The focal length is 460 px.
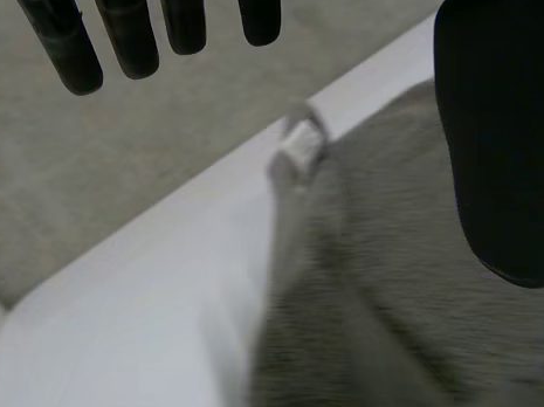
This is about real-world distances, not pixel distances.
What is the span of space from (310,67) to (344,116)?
0.544 ft

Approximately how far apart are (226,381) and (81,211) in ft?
1.504

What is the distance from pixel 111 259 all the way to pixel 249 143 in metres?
0.251

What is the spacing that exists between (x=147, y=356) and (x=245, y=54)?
0.459 metres

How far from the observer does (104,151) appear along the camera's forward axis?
636 mm

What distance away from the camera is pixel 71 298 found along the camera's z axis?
1.730 feet

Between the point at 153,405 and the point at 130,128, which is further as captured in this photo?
the point at 130,128

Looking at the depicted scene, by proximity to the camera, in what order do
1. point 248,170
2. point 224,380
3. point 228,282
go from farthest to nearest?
point 248,170, point 228,282, point 224,380

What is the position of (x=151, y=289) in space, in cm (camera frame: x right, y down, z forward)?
(-11.4, 8.1, 43.5)

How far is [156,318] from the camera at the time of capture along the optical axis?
379 mm

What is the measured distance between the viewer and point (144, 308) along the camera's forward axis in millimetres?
408

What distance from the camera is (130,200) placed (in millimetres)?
664

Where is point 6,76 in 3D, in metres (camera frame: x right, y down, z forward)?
(-0.341, -0.163, 0.577)

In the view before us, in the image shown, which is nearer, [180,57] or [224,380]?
[224,380]

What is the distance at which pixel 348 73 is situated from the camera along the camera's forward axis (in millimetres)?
698

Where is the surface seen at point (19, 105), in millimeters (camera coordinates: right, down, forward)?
(-330, -128, 590)

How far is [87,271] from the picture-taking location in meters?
0.586

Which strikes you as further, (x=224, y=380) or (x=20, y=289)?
(x=20, y=289)

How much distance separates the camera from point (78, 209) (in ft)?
2.122

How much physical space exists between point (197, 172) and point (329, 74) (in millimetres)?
251

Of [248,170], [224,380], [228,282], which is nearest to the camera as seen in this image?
[224,380]

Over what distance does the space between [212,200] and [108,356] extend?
9.24 inches

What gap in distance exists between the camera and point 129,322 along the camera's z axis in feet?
1.308
